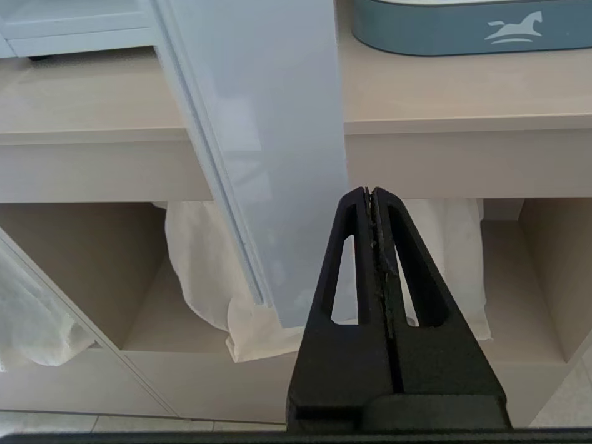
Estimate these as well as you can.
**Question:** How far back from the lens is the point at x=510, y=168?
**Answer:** 380 mm.

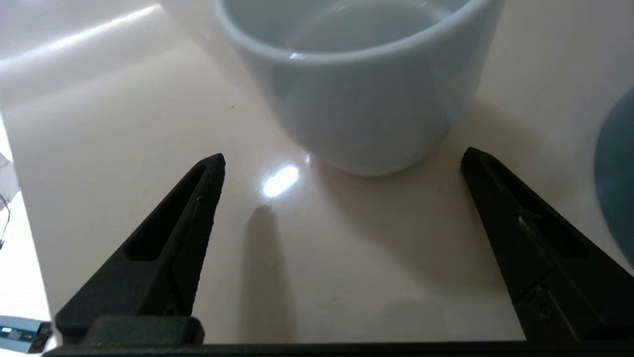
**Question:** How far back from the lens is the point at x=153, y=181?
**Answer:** 177 mm.

